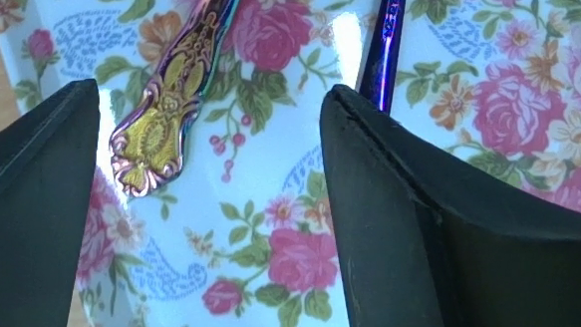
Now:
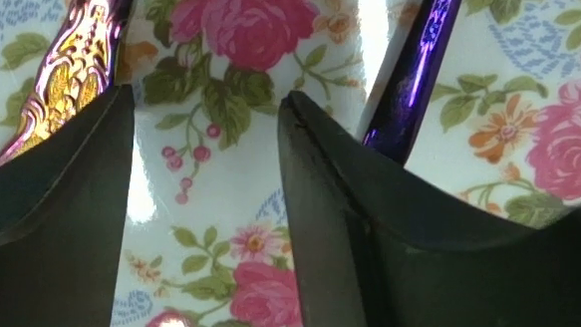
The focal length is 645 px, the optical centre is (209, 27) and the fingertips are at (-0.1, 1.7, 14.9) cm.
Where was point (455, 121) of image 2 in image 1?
[417, 98]
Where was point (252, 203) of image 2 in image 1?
[278, 177]
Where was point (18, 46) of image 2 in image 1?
[106, 66]
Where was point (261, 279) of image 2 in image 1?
[290, 244]
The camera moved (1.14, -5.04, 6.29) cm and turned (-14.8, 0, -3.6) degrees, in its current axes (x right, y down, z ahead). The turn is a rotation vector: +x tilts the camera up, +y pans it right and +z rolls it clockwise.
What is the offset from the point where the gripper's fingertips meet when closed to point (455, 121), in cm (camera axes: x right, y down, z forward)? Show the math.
In image 1: (417, 98)
Lens distortion: small
Without the rotation = (417, 98) rotated by (14.8, 0, 3.6) degrees = (418, -56)
Parallax in y = -56 - 121 = -177 px
Pixels from centre = -56 - 27 = -83 px
Depth = (focal length * move down - pixels from centre * move ahead) / parallax = (645 * (-5.04) - (-83) * 6.29) / (-177) = (-3250.8 - (-522.07)) / (-177) = -2728.73 / (-177) = 15.4 cm
Right of the camera = (x - centre x) * depth / focal length = (455 - 209) * 15.4 / 645 = 5.9 cm
Down from the camera = (y - centre y) * depth / focal length = (121 - 27) * 15.4 / 645 = 2.2 cm
Offset = (right, down, depth) - fingertips = (5.9, 2.2, 15.4) - (-0.1, 1.7, 14.9) = (6.0, 0.5, 0.5) cm
Would the fingertips close on that exact spot? no
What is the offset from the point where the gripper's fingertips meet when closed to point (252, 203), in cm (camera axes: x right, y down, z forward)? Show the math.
In image 1: (278, 177)
Lens distortion: small
Without the rotation = (278, 177) rotated by (14.8, 0, 3.6) degrees = (272, 12)
Parallax in y = 12 - 203 = -191 px
Pixels from centre = 12 - 27 = -15 px
Depth = (focal length * move down - pixels from centre * move ahead) / parallax = (645 * (-5.04) - (-15) * 6.29) / (-191) = (-3250.8 - (-94.35)) / (-191) = -3156.45 / (-191) = 16.5 cm
Right of the camera = (x - centre x) * depth / focal length = (252 - 209) * 16.5 / 645 = 1.1 cm
Down from the camera = (y - centre y) * depth / focal length = (203 - 27) * 16.5 / 645 = 4.5 cm
Offset = (right, down, depth) - fingertips = (1.1, 4.5, 16.5) - (-0.1, 1.7, 14.9) = (1.2, 2.8, 1.6) cm
Would the fingertips close on that exact spot? no
